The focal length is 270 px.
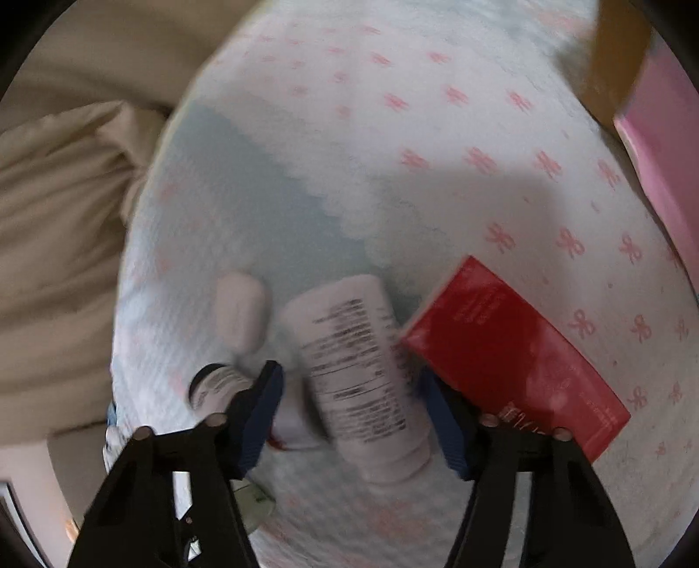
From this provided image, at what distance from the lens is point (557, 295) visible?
0.094m

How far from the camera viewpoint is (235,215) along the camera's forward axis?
19.2 cm

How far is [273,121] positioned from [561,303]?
22.2 cm

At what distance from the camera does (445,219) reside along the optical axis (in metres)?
0.119

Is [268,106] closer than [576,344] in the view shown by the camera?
No

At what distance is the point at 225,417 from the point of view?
0.246ft

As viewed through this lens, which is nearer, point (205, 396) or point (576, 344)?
point (576, 344)

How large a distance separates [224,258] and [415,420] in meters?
0.183

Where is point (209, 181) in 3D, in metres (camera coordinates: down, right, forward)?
(-0.108, -0.132, 0.210)

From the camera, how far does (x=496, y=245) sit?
0.355ft

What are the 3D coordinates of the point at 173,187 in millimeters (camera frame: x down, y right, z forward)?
(-132, -212, 250)

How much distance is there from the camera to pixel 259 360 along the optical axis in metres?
0.184

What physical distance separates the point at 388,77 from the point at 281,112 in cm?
8.7

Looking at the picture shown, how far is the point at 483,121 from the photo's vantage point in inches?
4.04

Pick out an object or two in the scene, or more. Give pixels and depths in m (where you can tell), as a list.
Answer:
- pink box [664, 153]
- small white case [240, 310]: 0.176 m
- red box [516, 354]: 0.076 m

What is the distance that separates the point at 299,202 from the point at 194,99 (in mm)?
269

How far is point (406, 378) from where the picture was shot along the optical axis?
0.343 ft
